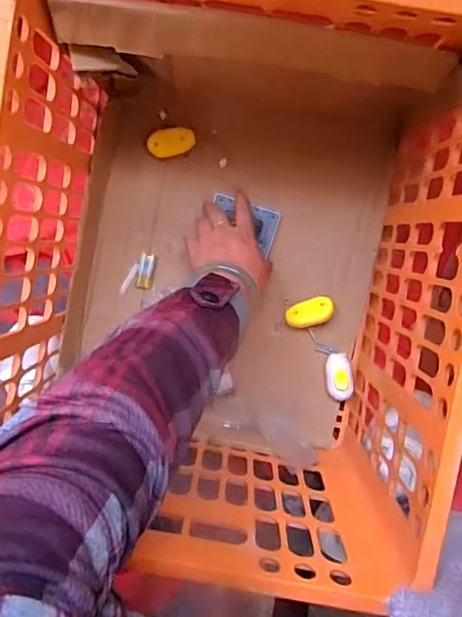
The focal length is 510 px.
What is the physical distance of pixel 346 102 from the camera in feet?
1.932

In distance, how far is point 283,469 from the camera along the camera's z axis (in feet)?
1.975

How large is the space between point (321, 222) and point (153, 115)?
9.81 inches

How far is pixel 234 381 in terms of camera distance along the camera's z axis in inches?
26.31

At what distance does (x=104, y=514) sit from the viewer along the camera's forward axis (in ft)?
0.811

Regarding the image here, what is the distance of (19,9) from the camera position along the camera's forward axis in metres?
0.367

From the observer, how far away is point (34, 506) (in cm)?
22.0

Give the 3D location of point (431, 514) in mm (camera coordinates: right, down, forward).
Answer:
(155, 156, 409)

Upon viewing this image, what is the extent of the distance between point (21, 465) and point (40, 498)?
0.028 metres

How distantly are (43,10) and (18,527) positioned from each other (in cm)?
37.7

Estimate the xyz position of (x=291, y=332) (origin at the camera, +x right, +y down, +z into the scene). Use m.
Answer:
(0.078, 0.027, 0.666)

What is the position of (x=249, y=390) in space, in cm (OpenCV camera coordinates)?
(2.4, 10.1, 66.8)

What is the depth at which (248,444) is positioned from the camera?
2.109 ft

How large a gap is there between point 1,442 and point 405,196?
47.5cm

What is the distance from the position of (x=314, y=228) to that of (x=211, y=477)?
32.3cm

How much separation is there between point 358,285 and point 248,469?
10.23 inches

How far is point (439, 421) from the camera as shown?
1.346ft

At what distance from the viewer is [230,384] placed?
664 millimetres
